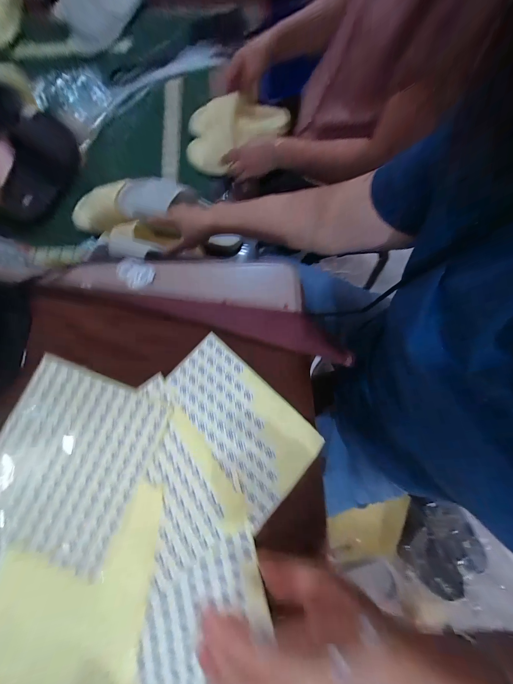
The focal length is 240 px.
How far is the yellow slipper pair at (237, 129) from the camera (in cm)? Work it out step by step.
Endpoints: (195, 169), (285, 108)
Physical size ≈ 30.5 cm
Size in pixels = √((285 - 195)² + (169 - 108)²) = 109 px
Distance from the camera = focal length × physical size / size in pixels = 240 × 30.5 / 109 = 67.2 cm
